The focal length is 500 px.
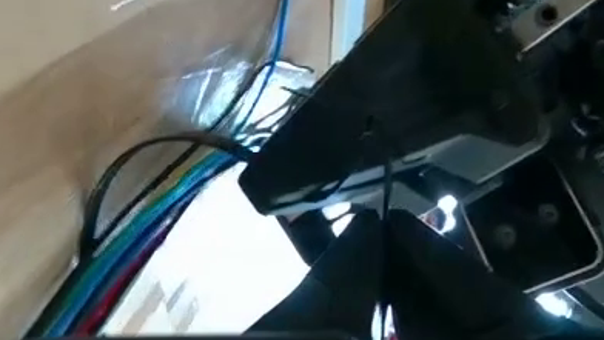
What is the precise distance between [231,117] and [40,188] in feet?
0.31

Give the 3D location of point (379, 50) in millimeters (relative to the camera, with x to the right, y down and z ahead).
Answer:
(23, -35, 141)

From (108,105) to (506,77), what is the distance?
0.11 meters

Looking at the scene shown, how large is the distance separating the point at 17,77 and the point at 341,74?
0.248 feet

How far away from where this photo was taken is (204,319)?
225 millimetres

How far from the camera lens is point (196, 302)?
0.21 metres

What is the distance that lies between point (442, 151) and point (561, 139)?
0.05 meters

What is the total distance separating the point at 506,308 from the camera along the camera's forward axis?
0.06m

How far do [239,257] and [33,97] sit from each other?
158 mm

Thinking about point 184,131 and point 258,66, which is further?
point 258,66

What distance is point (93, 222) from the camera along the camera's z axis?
5.28 inches

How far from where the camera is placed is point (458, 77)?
140 mm

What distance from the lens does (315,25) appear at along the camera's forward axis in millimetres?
273

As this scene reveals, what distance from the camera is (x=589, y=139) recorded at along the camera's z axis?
0.16 meters

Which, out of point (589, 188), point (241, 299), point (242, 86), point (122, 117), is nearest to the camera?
point (122, 117)

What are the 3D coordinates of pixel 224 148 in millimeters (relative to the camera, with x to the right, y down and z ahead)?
(-28, -8, 187)

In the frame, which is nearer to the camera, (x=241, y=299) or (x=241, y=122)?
(x=241, y=122)

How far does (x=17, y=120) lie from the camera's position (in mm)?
103

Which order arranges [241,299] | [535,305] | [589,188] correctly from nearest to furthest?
[535,305] < [589,188] < [241,299]

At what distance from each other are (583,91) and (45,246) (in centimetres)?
16.0

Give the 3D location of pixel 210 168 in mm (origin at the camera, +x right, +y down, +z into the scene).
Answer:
(-33, -1, 186)

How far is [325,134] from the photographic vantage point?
12.9 centimetres

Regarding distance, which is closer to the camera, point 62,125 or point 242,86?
point 62,125
